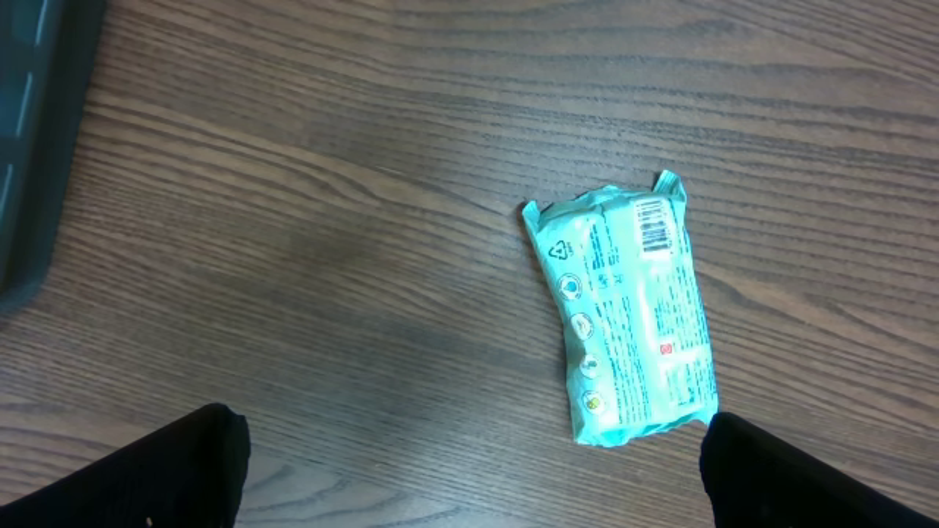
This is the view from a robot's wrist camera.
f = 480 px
gripper right or left of the barcode label @ (650, 210)?
Left
Say left or right: where is the teal packet @ (611, 242) relative to the gripper in the picture?
Right
